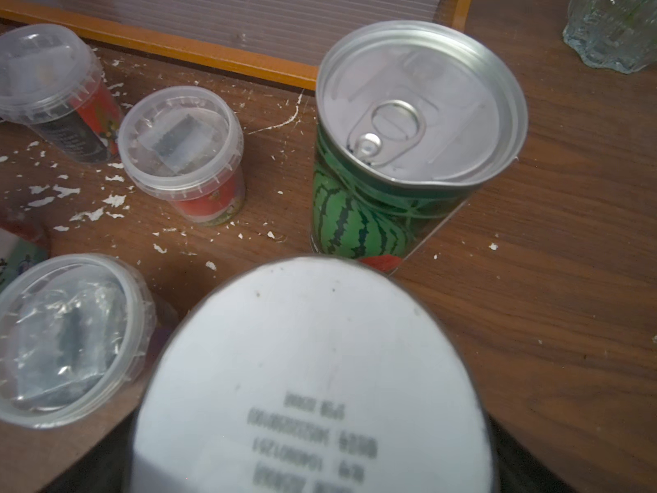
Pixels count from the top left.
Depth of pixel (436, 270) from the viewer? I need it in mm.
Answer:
211 mm
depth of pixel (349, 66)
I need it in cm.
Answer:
9.7 cm
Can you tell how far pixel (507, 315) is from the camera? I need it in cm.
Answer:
20.5 cm
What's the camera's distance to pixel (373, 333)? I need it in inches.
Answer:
2.7 in
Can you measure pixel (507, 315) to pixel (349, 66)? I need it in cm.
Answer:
19.0 cm
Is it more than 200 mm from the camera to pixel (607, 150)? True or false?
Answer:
True
